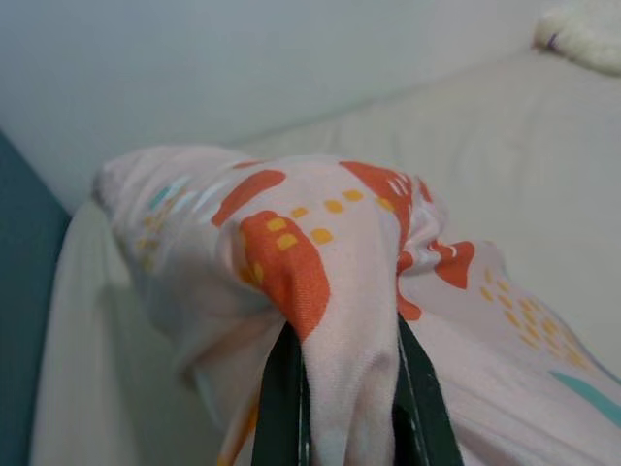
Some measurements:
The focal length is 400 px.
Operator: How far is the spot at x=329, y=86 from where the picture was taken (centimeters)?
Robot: 90.3 centimeters
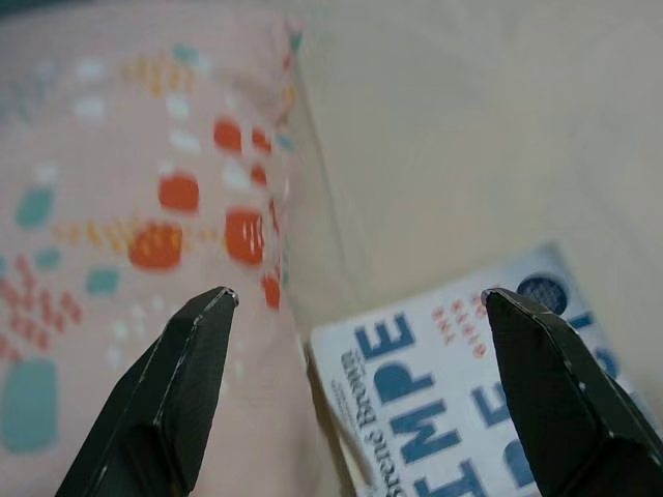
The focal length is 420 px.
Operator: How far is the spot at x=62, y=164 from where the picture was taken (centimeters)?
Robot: 25.7 centimeters
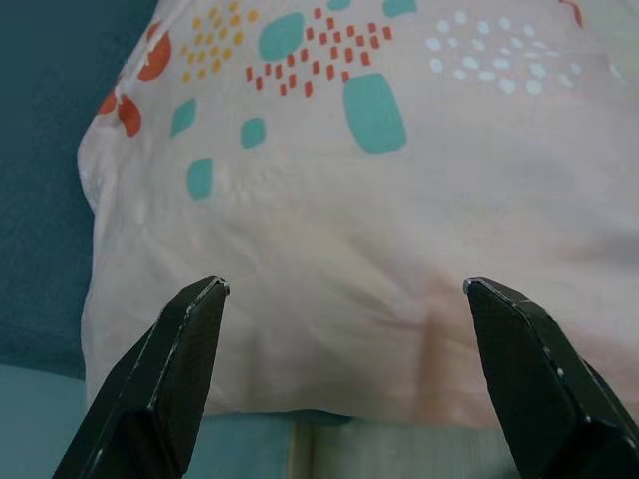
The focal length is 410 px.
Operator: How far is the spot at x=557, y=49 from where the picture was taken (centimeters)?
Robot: 17.7 centimeters
